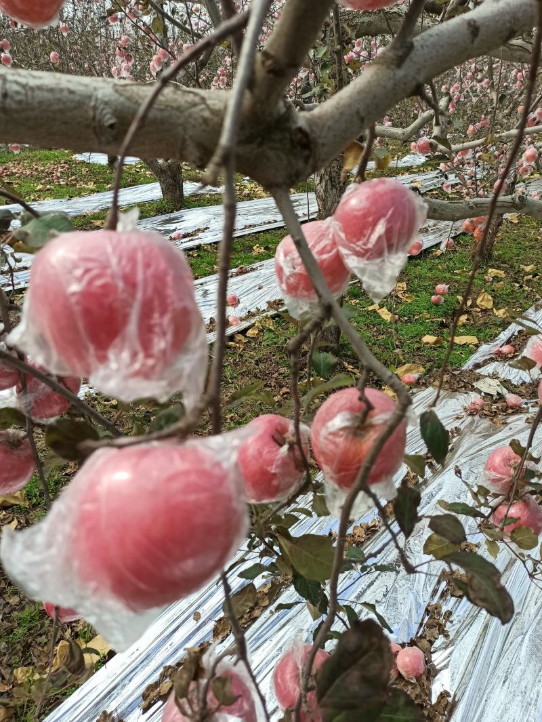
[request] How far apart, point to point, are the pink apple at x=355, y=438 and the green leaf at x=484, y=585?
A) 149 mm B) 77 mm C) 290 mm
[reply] A
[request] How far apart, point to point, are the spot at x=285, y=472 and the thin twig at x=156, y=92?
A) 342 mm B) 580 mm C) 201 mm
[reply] A
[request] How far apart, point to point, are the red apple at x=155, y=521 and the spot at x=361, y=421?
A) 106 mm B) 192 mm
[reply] B
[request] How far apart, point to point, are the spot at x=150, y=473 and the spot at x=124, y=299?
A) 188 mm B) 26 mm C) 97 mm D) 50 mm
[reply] C
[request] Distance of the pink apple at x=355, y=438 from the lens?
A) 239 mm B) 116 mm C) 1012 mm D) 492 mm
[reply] D
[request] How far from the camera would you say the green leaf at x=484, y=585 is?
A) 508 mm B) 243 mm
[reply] A
